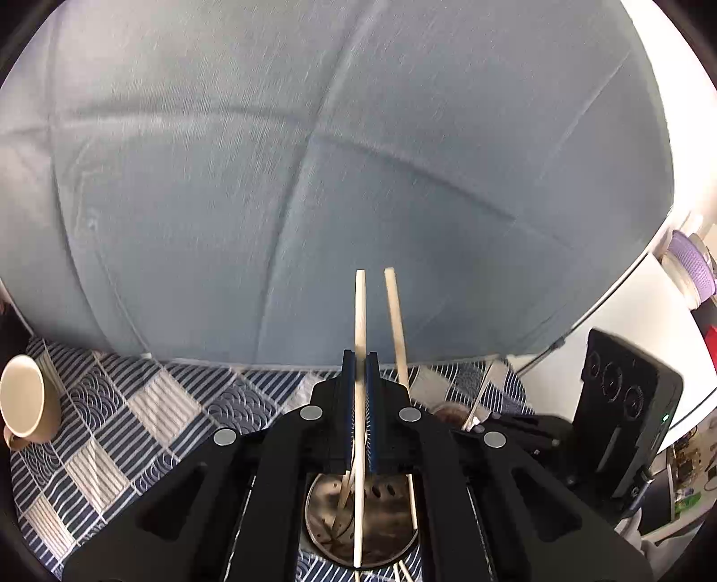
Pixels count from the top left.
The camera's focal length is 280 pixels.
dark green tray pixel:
not found
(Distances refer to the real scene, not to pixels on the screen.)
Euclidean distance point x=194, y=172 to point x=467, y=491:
19.2 centimetres
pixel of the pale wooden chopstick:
x=359, y=313
